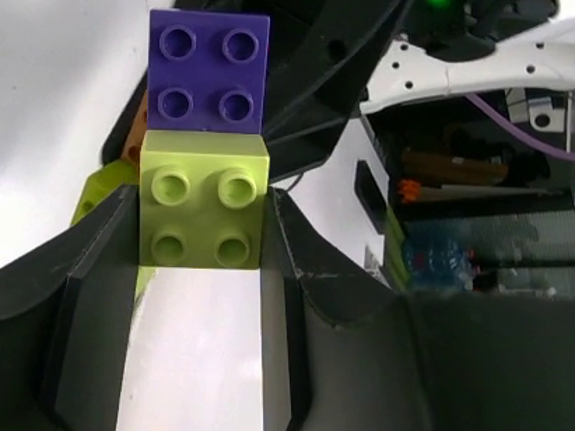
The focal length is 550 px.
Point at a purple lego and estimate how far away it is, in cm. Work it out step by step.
Position in the image: (210, 70)
Edges: (204, 130), (210, 13)
Size in the image = sqrt((210 - 204)**2 + (130 - 13)**2) = 117 px
Real size ~ 3.1 cm
Distance = focal length * real size / size in the image = 550 * 3.1 / 117 = 14.6 cm
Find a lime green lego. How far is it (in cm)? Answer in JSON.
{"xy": [200, 207], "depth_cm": 13.6}
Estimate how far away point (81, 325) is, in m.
0.086
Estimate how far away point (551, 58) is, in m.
0.462
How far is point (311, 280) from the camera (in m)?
0.083
